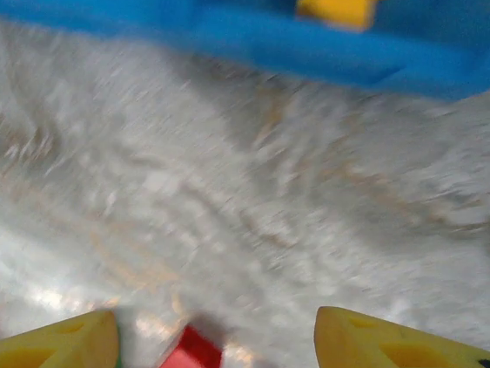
Lateral shift needed to align the end effector with the blue tray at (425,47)?
[1] 96 millimeters to the right
[2] 96 millimeters to the left
=> 1
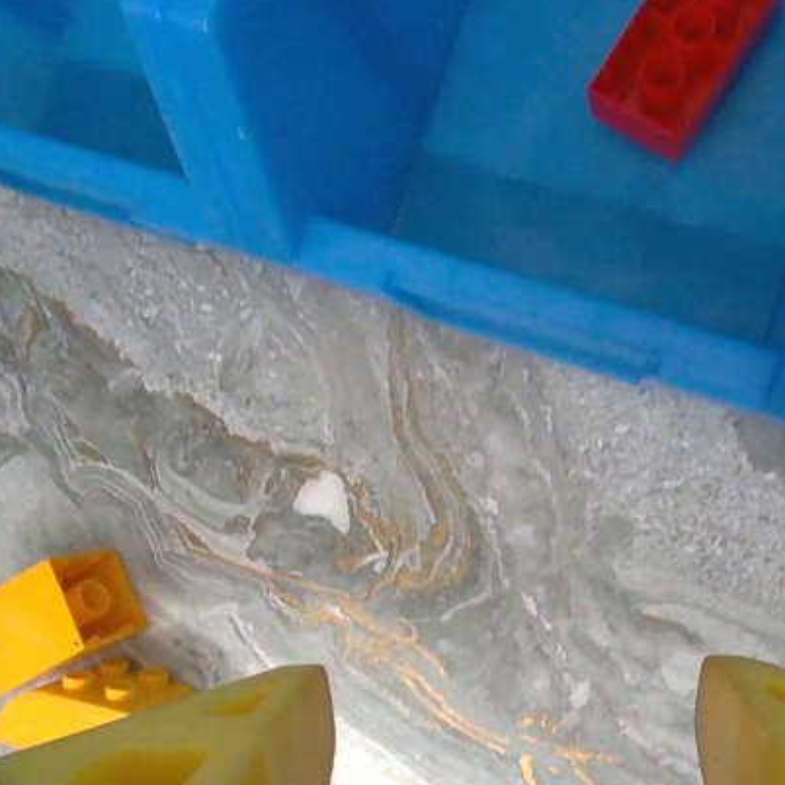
Lateral shift needed to align the end effector with the yellow-orange lego at (73,604)?
[1] 140 millimeters to the left
[2] 140 millimeters to the right
=> 1
